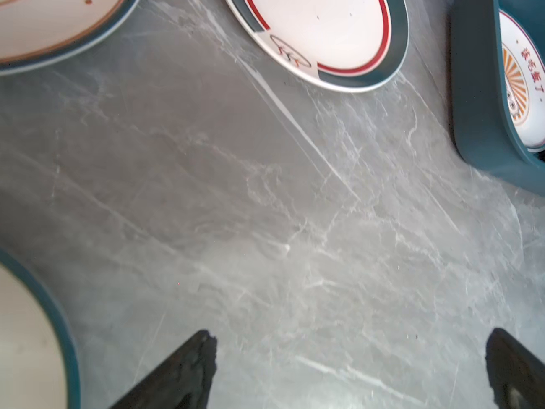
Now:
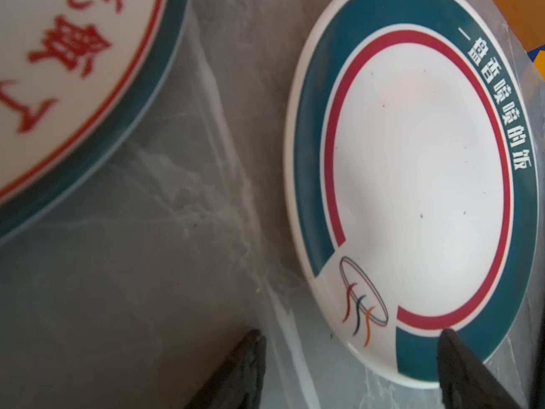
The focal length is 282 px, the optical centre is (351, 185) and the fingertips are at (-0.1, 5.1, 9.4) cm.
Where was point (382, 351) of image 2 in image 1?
[309, 73]
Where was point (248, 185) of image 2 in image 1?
[209, 12]
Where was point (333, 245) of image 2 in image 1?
[263, 27]
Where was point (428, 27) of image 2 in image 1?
out of view
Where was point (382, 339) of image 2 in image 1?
[308, 71]
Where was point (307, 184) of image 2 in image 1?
out of view
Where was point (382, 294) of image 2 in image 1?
[304, 56]
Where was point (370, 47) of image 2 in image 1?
out of view
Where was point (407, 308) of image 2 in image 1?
[323, 63]
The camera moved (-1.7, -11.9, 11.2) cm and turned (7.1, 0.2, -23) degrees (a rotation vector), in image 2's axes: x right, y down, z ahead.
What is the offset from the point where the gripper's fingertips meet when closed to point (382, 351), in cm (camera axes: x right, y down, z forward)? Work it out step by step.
Same point in image 1: (309, 73)
Lens distortion: small, but non-square pixels can throw off triangulation
Depth: about 10.9 cm
Right of the camera: about 1.2 cm
Down from the camera: about 6.0 cm
From the fingertips = (right, down, depth) - fingertips = (1.2, 6.0, 10.9) - (-0.1, 5.1, 9.4) = (1.3, 0.9, 1.5) cm
Between the fingers? maybe
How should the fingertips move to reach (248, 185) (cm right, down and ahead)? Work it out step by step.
Same point in image 1: (209, 12)
Lens distortion: small, but non-square pixels can throw off triangulation
Depth: about 10.0 cm
Right of the camera = (x - centre x) * depth / focal length = (248 - 351) * 10.0 / 282 = -3.7 cm
Down from the camera = (y - centre y) * depth / focal length = (185 - 185) * 10.0 / 282 = 0.0 cm
From the fingertips = (right, down, depth) - fingertips = (-3.7, 0.0, 10.0) - (-0.1, 5.1, 9.4) = (-3.6, -5.1, 0.6) cm
Between the fingers? no
